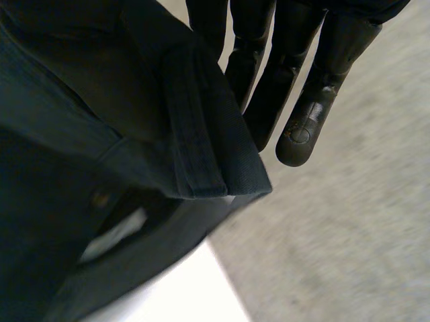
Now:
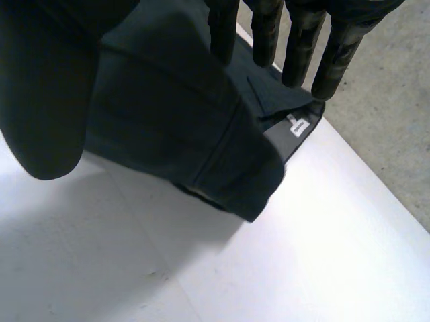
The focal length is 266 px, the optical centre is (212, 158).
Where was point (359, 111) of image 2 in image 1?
[242, 253]
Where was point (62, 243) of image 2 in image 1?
out of view
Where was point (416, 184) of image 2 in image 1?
out of view
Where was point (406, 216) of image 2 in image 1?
out of view
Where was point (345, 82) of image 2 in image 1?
[233, 223]
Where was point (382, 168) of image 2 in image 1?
[256, 313]
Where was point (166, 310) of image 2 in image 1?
out of view
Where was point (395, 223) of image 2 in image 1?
out of view
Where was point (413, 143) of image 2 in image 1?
[282, 294]
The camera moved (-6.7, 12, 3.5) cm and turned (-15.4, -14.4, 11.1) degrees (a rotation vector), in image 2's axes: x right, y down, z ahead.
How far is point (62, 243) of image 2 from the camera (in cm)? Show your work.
In image 1: out of view, so can't triangulate
Depth ≈ 12.2 cm
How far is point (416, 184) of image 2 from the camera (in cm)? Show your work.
In image 1: out of view, so can't triangulate
Depth ≈ 52.0 cm
